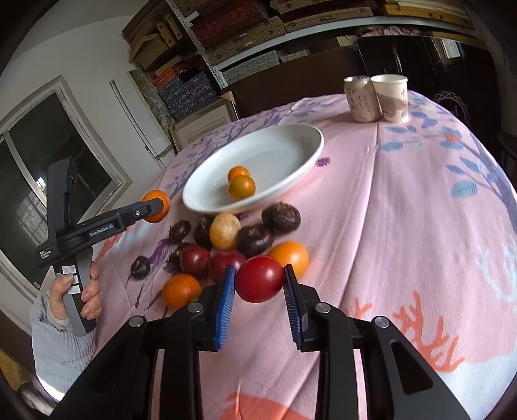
**Question:** Suppose you trimmed away the right half of the picture. Would most of the paper cup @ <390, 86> remain? Format: JSON
**Answer:** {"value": "no"}

**Question:** Which way would you flick the orange fruit @ <291, 253>, left or right from the camera's view, to shrink its gap to the paper cup? Format: JSON
**Answer:** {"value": "right"}

**Question:** If the photo is revealed on screen with a downward wipe, which of the paper cup or the orange fruit @ <291, 253> shows up first? Format: JSON
**Answer:** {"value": "the paper cup"}

**Question:** If a point cloud filter discards everything nearer than a cutoff distance, which of the red tomato @ <259, 280> or the paper cup could survive while the other is cut? Format: JSON
**Answer:** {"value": "the paper cup"}

**Question:** If I tell someone to run a cable straight from the camera to one object, which needs more cable, the paper cup or the red tomato @ <259, 280>? Format: JSON
**Answer:** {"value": "the paper cup"}

**Question:** If y grows downward from the top of the photo, does the red tomato @ <259, 280> have a smaller y than the paper cup? Format: JSON
**Answer:** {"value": "no"}

